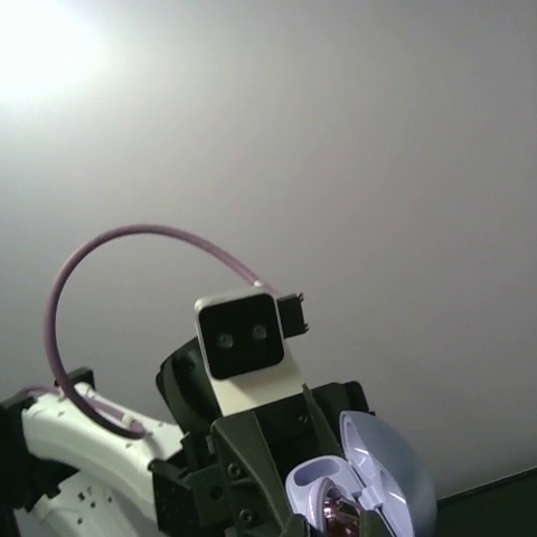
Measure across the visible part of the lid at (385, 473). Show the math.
True size ~ 2.1 cm
Endpoints: (362, 481), (421, 463)
Size in pixels = sqrt((421 - 362)**2 + (481 - 463)**2) = 62 px
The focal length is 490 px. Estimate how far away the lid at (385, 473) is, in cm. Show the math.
Depth = focal length * true size / size in pixels = 490 * 2.1 / 62 = 16.6 cm
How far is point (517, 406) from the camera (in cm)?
91.5
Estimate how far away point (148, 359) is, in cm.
71.6
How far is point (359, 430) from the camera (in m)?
0.17
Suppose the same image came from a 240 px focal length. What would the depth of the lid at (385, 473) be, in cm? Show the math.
Depth = focal length * true size / size in pixels = 240 * 2.1 / 62 = 8.1 cm
